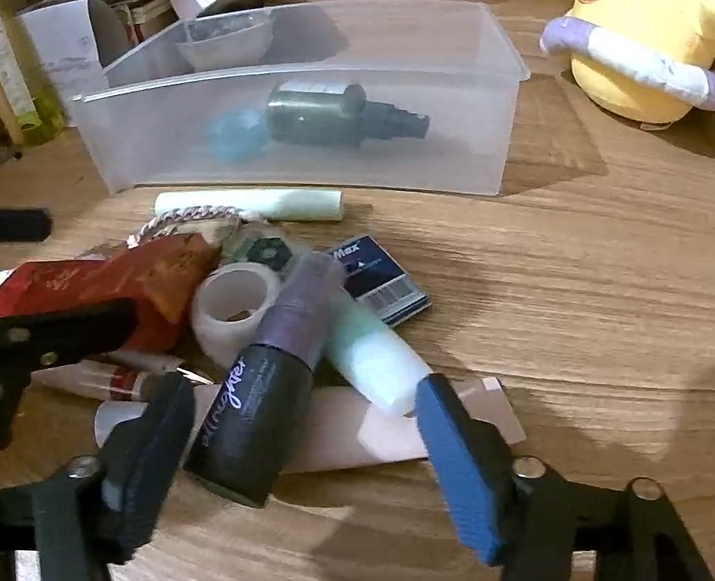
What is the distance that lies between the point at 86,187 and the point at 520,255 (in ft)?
0.97

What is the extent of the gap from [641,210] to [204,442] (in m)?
0.25

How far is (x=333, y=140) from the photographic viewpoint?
21.4 centimetres

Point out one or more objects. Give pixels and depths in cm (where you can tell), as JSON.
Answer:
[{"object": "white-green stick", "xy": [255, 204], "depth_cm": 21.5}, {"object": "dark green bottle", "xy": [339, 116], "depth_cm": 20.1}, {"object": "clear plastic bin", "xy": [450, 162]}, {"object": "blue card box", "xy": [381, 280], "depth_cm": 18.1}, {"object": "beaded bracelet", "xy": [185, 217]}, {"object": "pale green tube", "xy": [374, 357], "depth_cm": 13.6}]

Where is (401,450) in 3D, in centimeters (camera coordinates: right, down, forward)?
(1.5, 5.0, 12.9)

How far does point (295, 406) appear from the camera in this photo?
0.389 ft

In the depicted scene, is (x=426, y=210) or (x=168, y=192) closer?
(x=426, y=210)

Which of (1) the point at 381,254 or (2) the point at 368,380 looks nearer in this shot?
(2) the point at 368,380

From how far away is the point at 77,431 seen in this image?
0.14 m

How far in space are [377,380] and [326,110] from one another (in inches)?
5.36

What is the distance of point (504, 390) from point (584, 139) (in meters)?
0.21

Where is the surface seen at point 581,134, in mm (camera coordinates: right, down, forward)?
(167, -110, 269)

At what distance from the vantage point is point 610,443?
13.3 centimetres

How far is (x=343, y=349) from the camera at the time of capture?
0.460ft

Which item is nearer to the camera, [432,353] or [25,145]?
[432,353]

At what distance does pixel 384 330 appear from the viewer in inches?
5.77

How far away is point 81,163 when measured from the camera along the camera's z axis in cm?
29.9

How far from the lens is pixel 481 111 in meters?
0.19
